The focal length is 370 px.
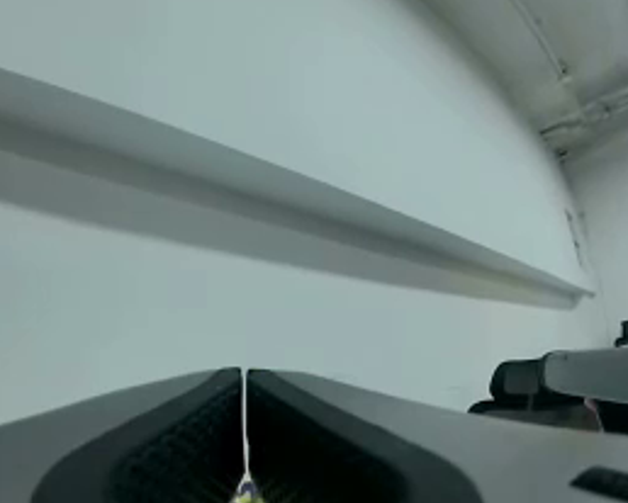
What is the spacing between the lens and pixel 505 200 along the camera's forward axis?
5.934 feet

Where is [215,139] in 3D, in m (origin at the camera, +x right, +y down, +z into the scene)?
(-0.177, -0.203, 0.628)

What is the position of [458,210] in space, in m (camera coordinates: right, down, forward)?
(0.530, -0.140, 1.328)

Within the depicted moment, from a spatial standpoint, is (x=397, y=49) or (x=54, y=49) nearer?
(x=54, y=49)

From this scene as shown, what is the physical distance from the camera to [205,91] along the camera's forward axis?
25.13 inches

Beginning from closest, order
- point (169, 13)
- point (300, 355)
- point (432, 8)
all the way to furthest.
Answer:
point (169, 13) < point (300, 355) < point (432, 8)

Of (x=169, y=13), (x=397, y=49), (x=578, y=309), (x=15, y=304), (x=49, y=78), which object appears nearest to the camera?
(x=49, y=78)

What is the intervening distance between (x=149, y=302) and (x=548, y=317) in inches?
107.57

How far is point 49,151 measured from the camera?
21.55 inches

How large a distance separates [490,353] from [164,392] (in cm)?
180.4

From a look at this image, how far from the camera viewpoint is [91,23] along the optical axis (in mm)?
484

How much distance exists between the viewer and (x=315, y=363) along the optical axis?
0.902 m

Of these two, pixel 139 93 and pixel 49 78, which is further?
pixel 139 93

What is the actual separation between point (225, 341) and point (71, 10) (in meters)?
0.703

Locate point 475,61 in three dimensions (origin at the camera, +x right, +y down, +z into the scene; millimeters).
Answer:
(1219, -1320, 2398)

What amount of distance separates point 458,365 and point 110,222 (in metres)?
1.309

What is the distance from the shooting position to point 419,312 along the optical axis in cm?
128.0

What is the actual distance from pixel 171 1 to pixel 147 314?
654 millimetres

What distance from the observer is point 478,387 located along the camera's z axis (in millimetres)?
1485

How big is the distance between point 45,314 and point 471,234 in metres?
1.329

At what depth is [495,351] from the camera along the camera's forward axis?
5.510 feet

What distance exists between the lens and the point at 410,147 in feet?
3.885

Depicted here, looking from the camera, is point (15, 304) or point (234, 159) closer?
point (15, 304)
